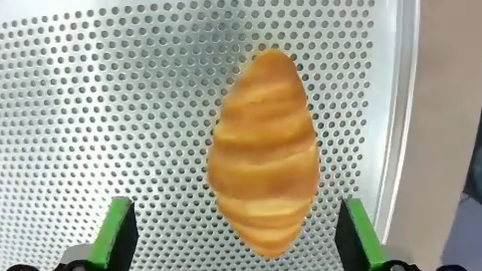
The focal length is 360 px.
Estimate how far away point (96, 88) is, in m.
0.23
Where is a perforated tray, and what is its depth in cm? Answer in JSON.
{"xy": [49, 107], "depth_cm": 22.6}
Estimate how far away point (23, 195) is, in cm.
24.6
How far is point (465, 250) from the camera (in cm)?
154.6
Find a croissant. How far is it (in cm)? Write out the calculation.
Position in the image: (262, 149)
Edges: (209, 153), (319, 153)
Size in the image = 319 − 209 = 110 px
Actual size ≈ 6.6 cm
Depth = focal length × actual size / size in the image = 360 × 6.6 / 110 = 21.6 cm
